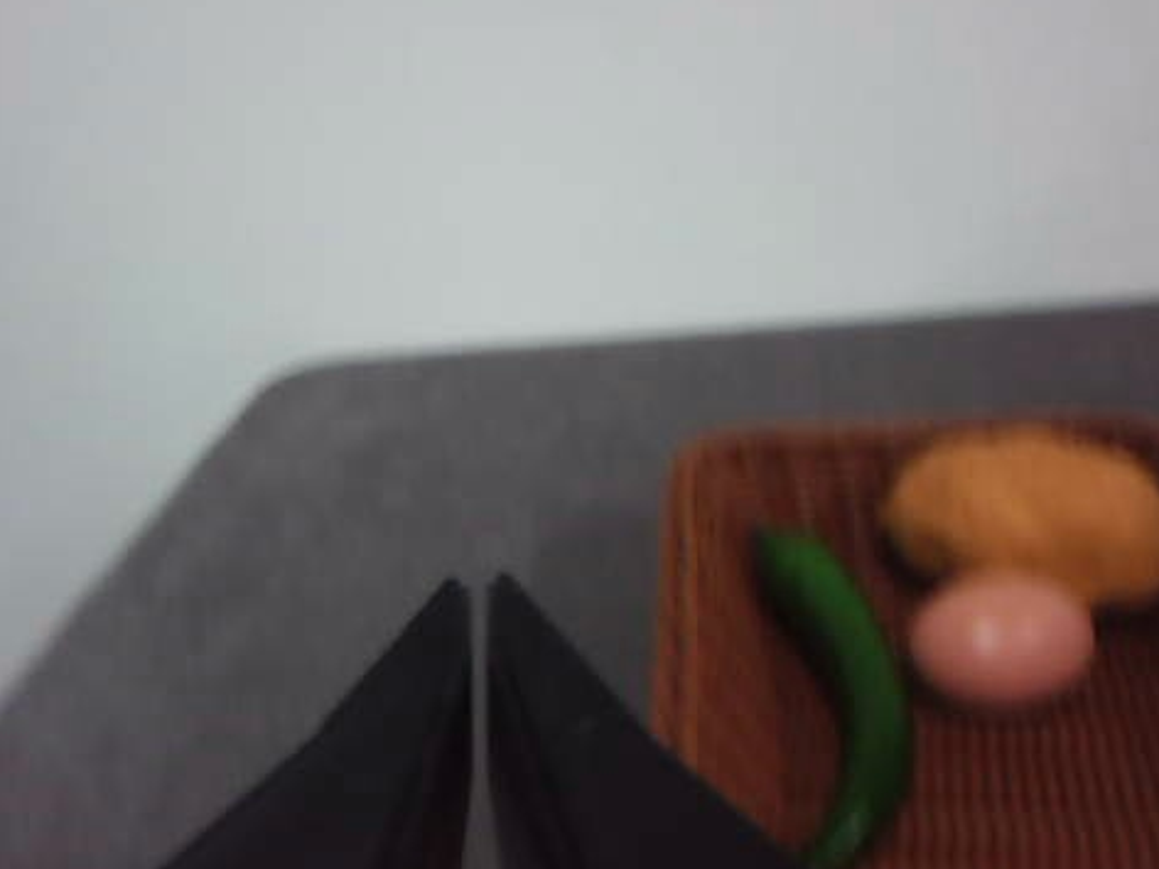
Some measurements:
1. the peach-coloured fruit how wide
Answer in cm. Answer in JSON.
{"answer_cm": 3.9}
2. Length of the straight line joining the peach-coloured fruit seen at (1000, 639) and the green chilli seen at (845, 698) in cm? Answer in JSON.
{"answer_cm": 5.2}
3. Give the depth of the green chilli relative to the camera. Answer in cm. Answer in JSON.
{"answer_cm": 35.5}
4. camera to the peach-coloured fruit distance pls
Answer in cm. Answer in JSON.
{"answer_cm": 35.4}
